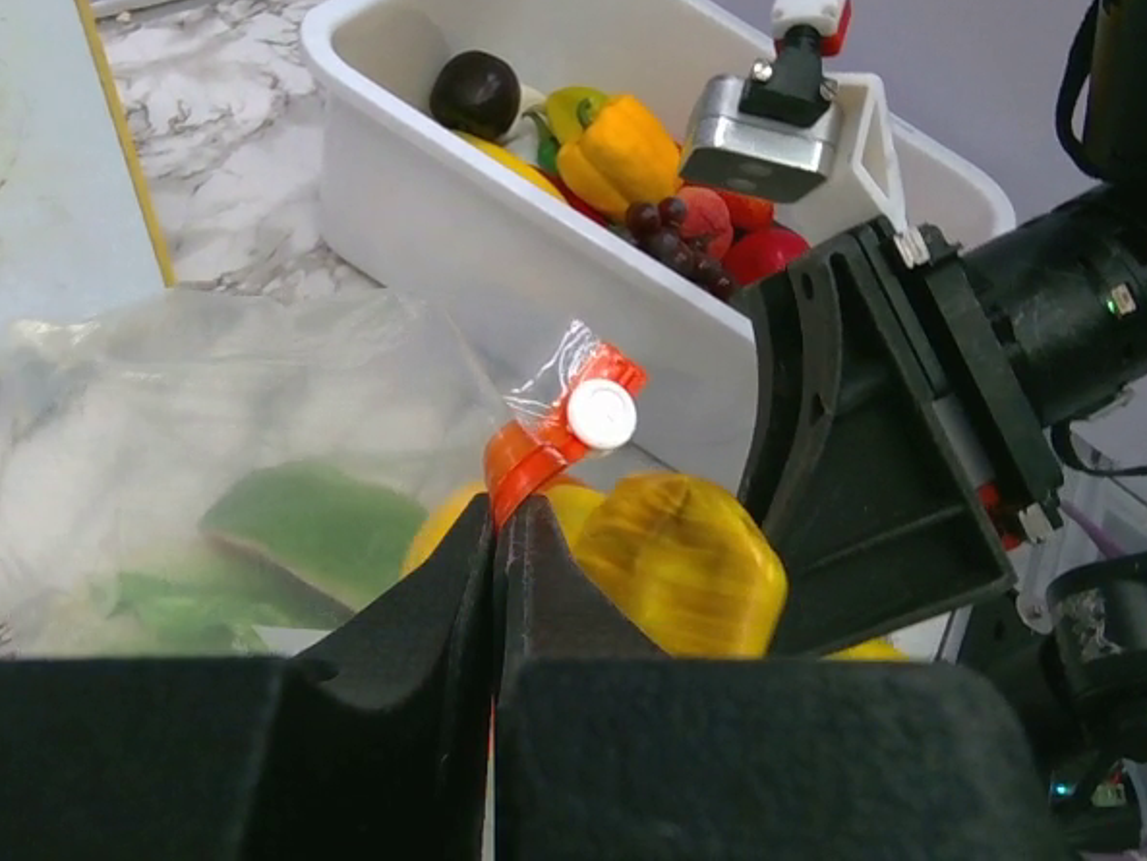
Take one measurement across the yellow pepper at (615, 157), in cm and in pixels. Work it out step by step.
Actual size: about 7.6 cm
Edge pixels: (571, 189), (661, 126)
Apparent size = sqrt((661 - 571)^2 + (189 - 126)^2) = 110 px
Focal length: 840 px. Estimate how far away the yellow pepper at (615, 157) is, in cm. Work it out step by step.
Depth = focal length * actual size / apparent size = 840 * 7.6 / 110 = 58.0 cm
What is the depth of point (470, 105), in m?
0.590
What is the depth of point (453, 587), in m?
0.098
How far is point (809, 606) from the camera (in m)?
0.227
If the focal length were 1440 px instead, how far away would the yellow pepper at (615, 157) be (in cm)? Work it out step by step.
Depth = focal length * actual size / apparent size = 1440 * 7.6 / 110 = 99.5 cm
